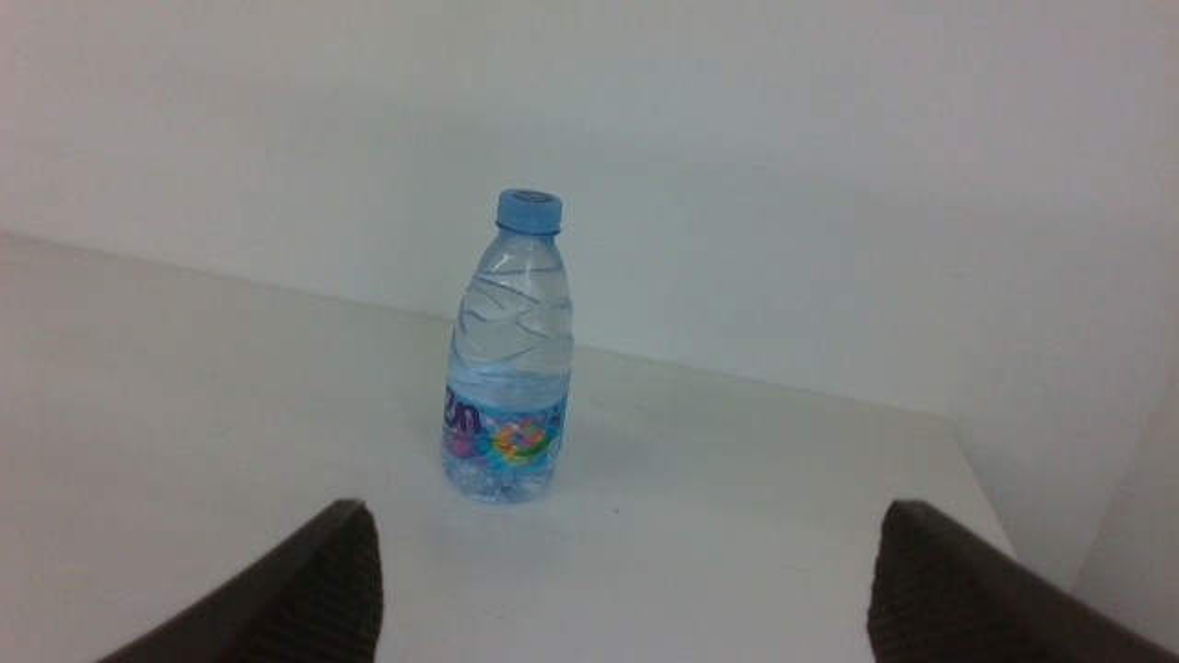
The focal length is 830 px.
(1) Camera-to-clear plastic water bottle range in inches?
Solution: The distance from the camera to the clear plastic water bottle is 16.4 inches.
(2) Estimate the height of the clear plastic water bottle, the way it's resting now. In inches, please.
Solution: The clear plastic water bottle rises 6.5 inches from the work surface.
